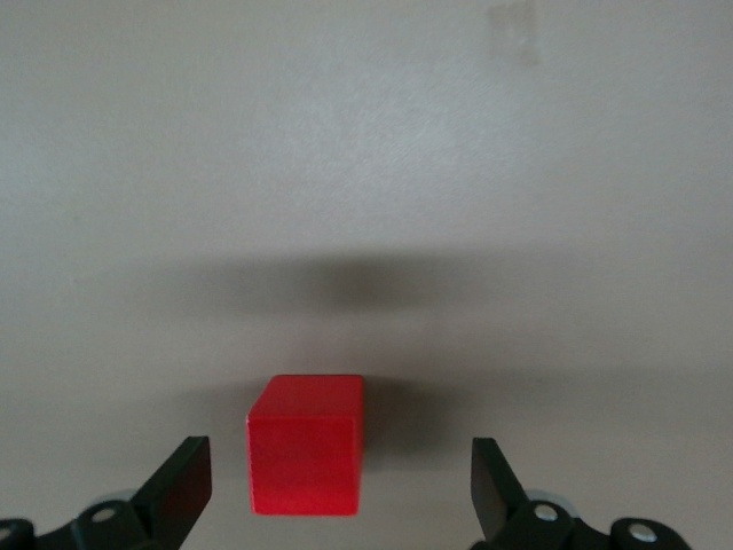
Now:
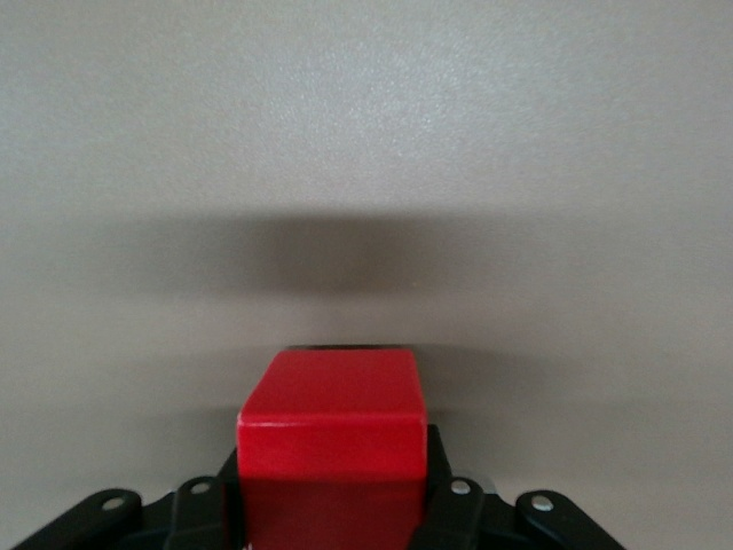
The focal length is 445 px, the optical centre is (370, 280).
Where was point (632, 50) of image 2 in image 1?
[485, 184]
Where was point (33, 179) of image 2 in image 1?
[101, 282]
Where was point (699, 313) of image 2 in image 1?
[553, 351]
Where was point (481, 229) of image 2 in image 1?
[397, 301]
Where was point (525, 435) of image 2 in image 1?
[441, 442]
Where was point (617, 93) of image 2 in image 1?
[478, 210]
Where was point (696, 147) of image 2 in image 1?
[535, 241]
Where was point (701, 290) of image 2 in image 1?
[552, 335]
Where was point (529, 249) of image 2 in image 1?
[431, 313]
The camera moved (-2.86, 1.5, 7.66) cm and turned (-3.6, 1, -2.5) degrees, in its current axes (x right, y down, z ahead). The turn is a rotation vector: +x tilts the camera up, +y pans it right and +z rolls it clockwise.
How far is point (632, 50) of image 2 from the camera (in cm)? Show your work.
In image 1: (485, 184)
Lens distortion: small
With the camera's turn undone = (485, 184) rotated by (3.6, -1, 2.5) degrees = (483, 160)
Disparity in x = 483 − 632 = -149 px
Pixels from centre = 483 − 370 = 113 px
Depth = (focal length × move right − pixels from centre × move ahead) ÷ disparity = (445 × (-2.86) − 113 × 7.66) ÷ (-149) = (-1272.7 − 865.58) ÷ (-149) = -2138.28 ÷ (-149) = 14.4 cm
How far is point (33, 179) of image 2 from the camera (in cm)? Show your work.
In image 1: (101, 282)
Lens distortion: small
With the camera's turn undone = (101, 282) rotated by (3.6, -1, 2.5) degrees = (90, 242)
Disparity in y = 242 − 179 = 63 px
Pixels from centre = 242 − 280 = -38 px
Depth = (focal length × move down − pixels from centre × move ahead) ÷ disparity = (445 × 1.5 − (-38) × 7.66) ÷ 63 = (667.5 − (-291.08)) ÷ 63 = 958.58 ÷ 63 = 15.2 cm
